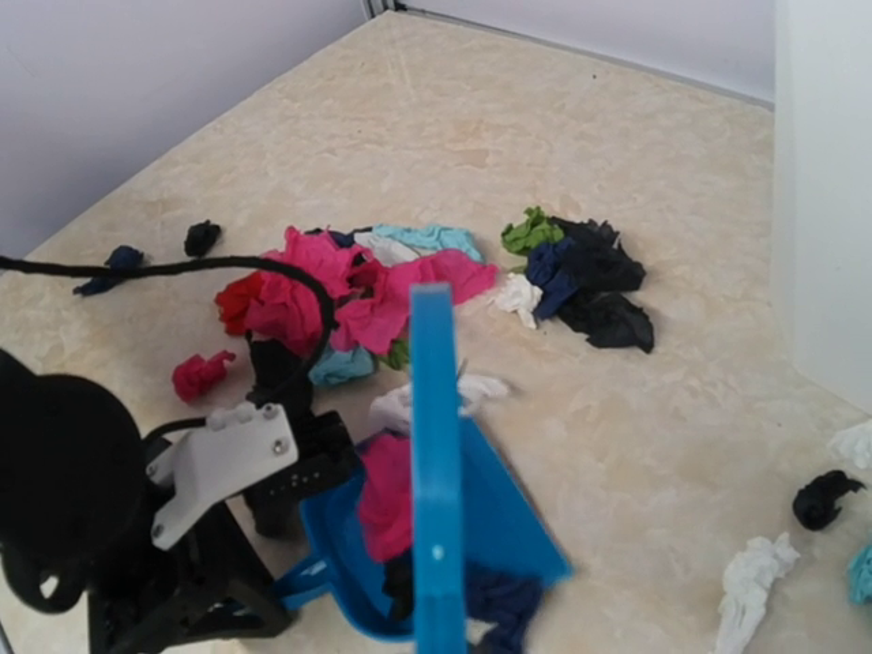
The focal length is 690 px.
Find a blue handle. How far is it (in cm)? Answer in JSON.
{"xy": [304, 582], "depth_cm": 35.7}
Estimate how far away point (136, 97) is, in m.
0.739
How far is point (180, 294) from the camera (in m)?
0.566
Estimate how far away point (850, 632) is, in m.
0.289
